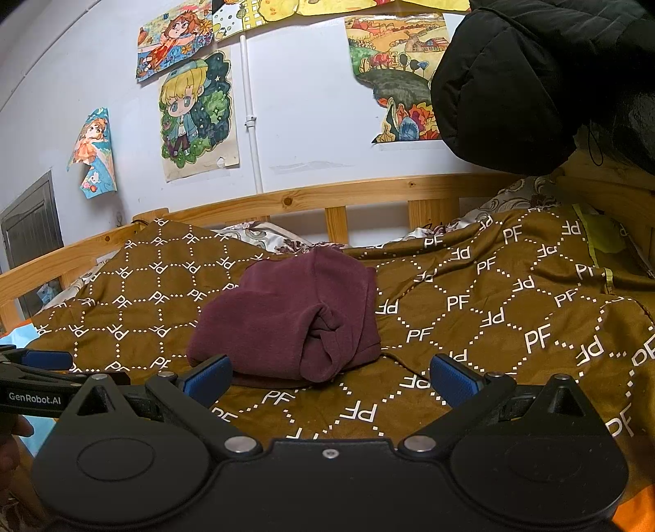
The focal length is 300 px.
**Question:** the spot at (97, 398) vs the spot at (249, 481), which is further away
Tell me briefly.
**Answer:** The spot at (97, 398), I'd say.

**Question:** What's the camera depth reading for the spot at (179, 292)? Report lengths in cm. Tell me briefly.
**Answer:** Approximately 51 centimetres.

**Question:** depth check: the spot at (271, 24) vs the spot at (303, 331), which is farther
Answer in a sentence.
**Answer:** The spot at (271, 24) is further.

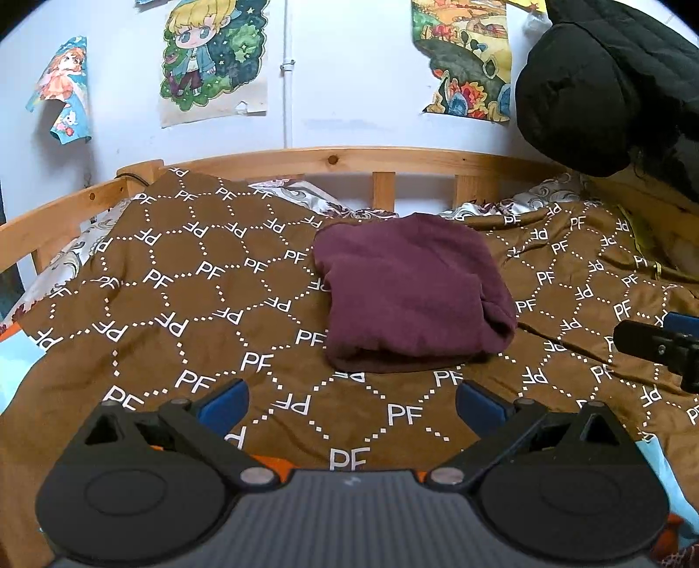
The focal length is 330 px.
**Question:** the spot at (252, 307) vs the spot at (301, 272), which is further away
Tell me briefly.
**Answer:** The spot at (301, 272), I'd say.

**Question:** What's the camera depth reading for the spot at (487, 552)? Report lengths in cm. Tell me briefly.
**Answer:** Approximately 4 centimetres.

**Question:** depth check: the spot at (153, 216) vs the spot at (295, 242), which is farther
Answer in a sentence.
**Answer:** The spot at (295, 242) is further.

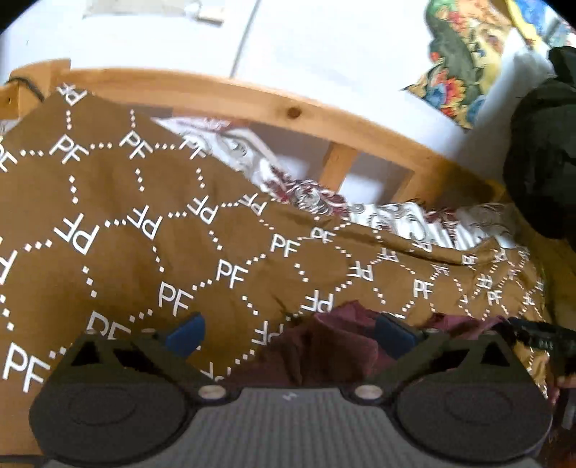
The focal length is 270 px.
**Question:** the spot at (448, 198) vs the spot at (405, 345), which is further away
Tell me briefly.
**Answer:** The spot at (448, 198), I'd say.

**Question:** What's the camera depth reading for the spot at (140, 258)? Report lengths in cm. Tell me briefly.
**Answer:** Approximately 20 centimetres.

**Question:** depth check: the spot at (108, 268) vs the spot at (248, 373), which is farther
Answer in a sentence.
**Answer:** The spot at (248, 373) is further.

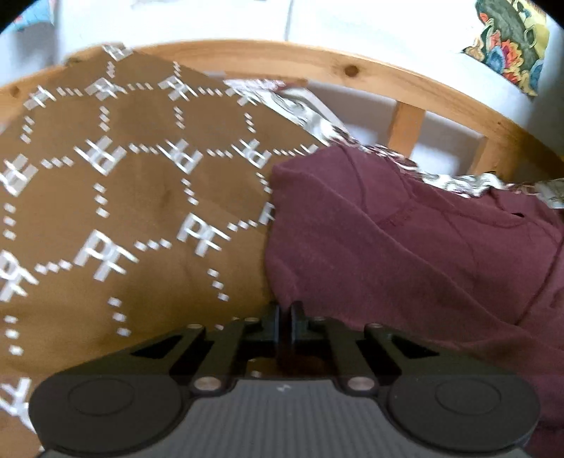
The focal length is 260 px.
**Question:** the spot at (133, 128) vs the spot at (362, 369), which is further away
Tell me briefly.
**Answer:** The spot at (133, 128), I'd say.

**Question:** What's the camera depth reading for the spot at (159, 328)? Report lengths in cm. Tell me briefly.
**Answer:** Approximately 14 centimetres.

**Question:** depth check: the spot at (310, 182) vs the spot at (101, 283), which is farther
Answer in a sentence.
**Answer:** The spot at (310, 182) is further.

